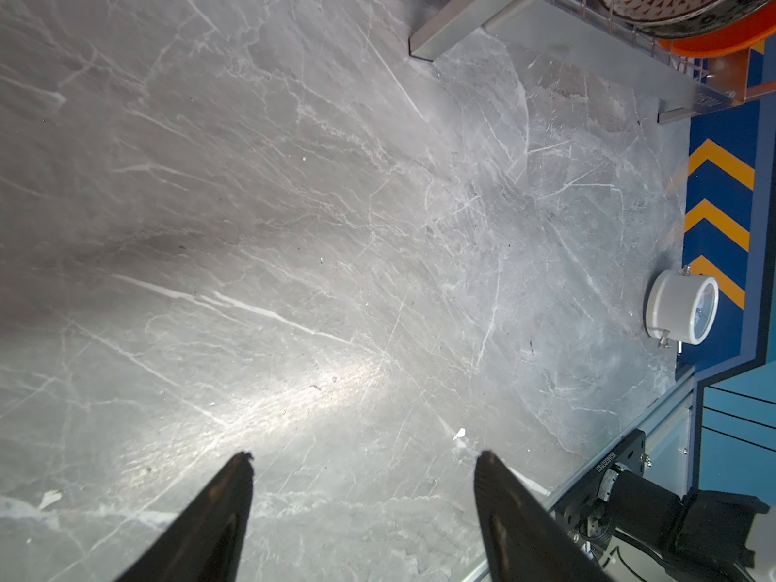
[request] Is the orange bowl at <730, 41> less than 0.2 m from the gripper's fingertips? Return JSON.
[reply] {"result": false}
